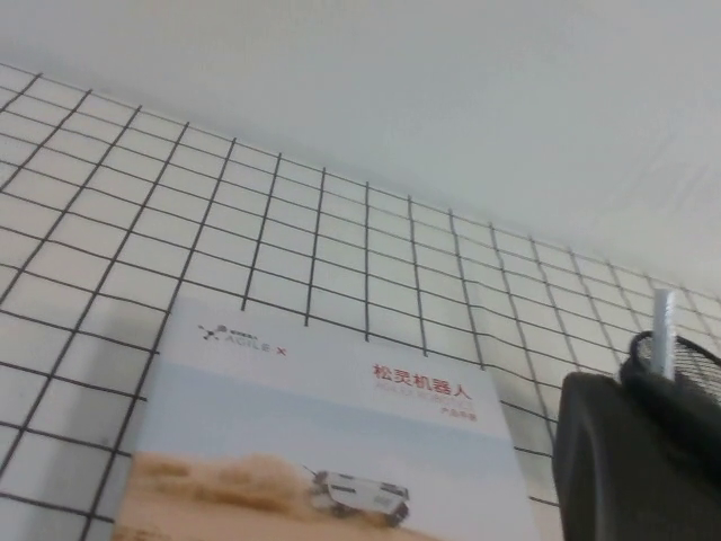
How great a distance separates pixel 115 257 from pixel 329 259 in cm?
17.8

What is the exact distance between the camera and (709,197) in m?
0.736

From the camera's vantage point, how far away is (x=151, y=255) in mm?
521

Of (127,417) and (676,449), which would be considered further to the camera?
(127,417)

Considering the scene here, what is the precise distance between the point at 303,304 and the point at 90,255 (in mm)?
160

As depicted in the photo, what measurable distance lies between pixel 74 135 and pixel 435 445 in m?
0.438

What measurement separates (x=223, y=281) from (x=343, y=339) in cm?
13.2

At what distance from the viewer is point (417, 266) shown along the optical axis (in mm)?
632

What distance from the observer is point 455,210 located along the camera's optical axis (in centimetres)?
75.3

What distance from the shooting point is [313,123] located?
2.322 feet

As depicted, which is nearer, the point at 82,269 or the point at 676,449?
the point at 676,449

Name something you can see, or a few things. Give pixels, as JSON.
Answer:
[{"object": "pen holder", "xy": [690, 365]}]

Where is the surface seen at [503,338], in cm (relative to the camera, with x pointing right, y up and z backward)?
(12.7, -5.0, -58.2)

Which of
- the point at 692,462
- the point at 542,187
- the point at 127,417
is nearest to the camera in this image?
the point at 692,462

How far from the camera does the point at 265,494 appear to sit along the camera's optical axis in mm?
327

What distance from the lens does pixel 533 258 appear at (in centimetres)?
72.0

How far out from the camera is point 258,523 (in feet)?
1.030

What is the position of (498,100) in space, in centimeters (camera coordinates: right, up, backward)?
(14.5, 17.8, -68.3)
